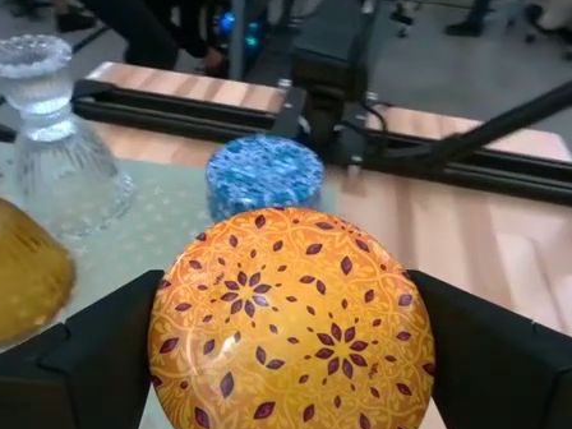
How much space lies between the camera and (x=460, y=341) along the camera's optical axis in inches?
3.31

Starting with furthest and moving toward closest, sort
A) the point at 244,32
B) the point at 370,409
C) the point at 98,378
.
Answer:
the point at 244,32 → the point at 370,409 → the point at 98,378

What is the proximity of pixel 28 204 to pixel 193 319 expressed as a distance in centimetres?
18.6

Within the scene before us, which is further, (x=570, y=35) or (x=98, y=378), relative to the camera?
(x=570, y=35)

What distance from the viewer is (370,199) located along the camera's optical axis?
538 millimetres

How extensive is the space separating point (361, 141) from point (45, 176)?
1.449 ft

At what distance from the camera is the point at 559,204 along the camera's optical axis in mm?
574

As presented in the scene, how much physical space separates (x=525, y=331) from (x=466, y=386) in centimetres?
1.6

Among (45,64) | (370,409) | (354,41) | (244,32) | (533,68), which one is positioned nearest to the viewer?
(370,409)

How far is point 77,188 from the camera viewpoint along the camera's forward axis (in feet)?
0.756

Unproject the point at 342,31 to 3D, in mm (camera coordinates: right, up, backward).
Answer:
(64, 210, -485)

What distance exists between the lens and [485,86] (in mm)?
2847

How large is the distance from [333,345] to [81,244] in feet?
0.612

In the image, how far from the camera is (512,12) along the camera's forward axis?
12.399 ft

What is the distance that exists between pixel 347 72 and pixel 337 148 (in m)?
0.109

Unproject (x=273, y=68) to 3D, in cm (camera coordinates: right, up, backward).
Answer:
(-7.7, 84.9, -242.0)

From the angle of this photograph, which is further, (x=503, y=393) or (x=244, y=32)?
(x=244, y=32)

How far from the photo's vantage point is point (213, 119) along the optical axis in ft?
2.012

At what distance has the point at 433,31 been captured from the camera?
3646mm

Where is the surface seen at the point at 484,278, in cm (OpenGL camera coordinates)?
(20.9, -6.9, -45.7)

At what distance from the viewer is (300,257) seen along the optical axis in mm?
101

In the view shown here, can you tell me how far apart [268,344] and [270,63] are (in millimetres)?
2565

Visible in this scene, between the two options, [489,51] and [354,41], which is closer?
[354,41]
